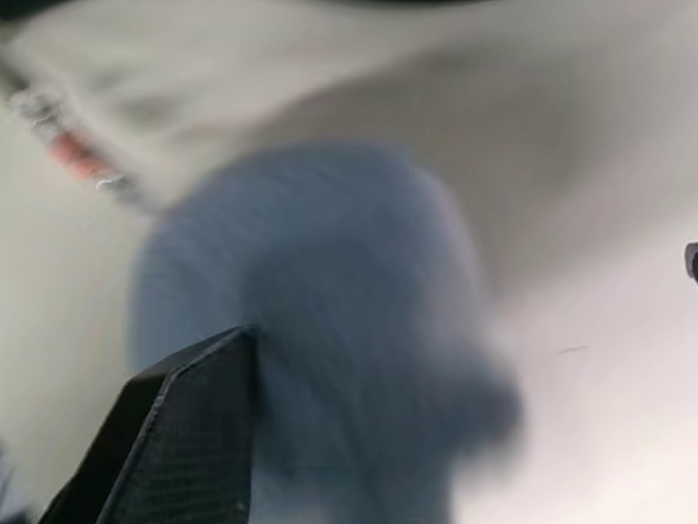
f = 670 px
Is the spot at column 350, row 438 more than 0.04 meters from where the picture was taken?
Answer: yep
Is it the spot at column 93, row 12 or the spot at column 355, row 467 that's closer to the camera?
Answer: the spot at column 355, row 467
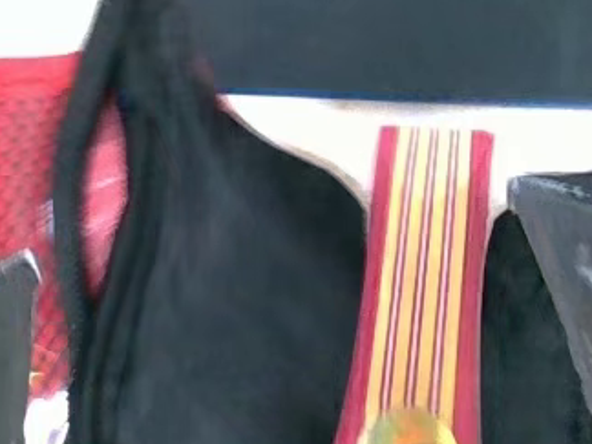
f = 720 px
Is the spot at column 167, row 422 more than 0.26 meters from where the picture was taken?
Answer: nope
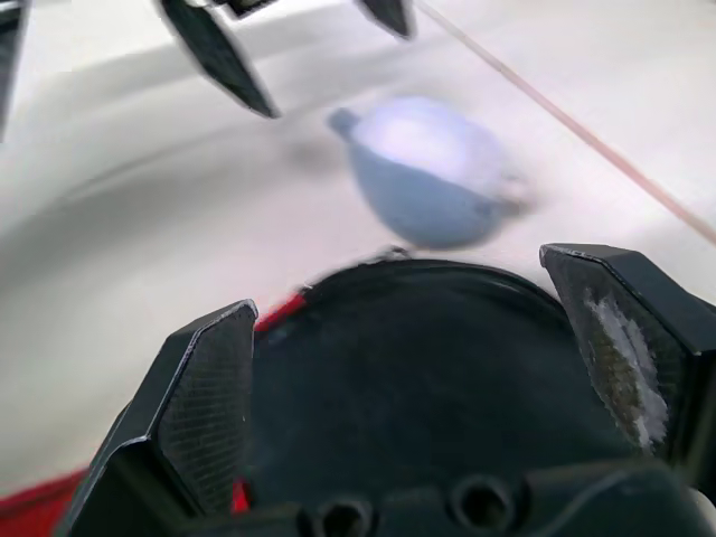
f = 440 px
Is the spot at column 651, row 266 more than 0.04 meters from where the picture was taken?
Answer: yep
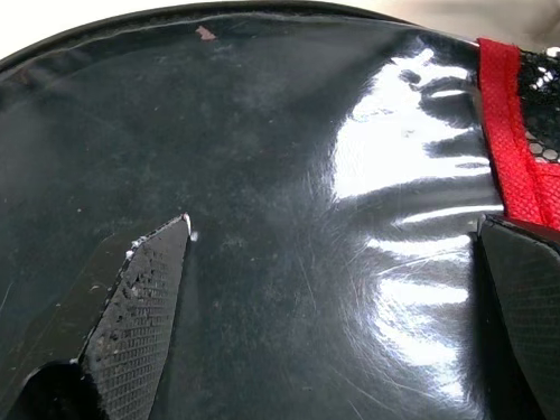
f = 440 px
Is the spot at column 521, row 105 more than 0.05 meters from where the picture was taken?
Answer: yep
